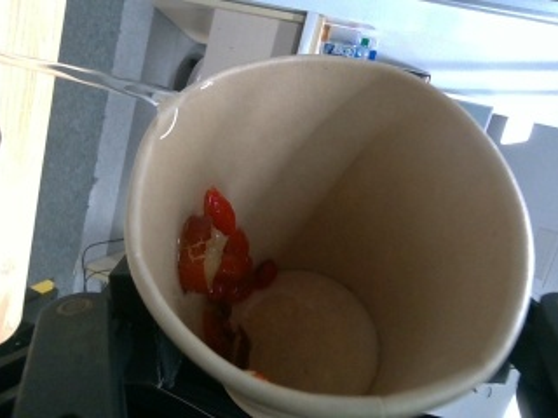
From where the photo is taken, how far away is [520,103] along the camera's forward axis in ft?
5.692

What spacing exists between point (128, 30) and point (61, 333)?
1650mm

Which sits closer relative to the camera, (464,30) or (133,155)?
(464,30)

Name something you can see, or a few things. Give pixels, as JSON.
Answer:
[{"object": "cup", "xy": [407, 216]}, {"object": "thin stream", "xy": [74, 74]}]

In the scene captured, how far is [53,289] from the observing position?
142.1 centimetres

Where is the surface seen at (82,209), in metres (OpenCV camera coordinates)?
(-0.777, 0.004, 1.475)

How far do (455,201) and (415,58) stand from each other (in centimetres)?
161.2

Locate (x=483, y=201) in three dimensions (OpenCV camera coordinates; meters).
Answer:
(0.044, -0.002, 0.082)

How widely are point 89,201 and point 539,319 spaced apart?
1.655 meters

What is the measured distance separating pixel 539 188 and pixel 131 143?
7.606 feet

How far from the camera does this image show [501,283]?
7.3cm

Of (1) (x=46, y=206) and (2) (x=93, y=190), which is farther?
(2) (x=93, y=190)

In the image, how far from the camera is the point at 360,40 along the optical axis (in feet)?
4.665

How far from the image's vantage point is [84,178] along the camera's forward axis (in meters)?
1.439

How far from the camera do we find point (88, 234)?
155.3cm

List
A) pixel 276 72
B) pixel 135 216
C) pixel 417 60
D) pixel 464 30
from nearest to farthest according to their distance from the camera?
pixel 135 216
pixel 276 72
pixel 464 30
pixel 417 60

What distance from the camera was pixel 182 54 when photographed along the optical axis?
6.261 ft

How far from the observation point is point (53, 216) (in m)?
1.331
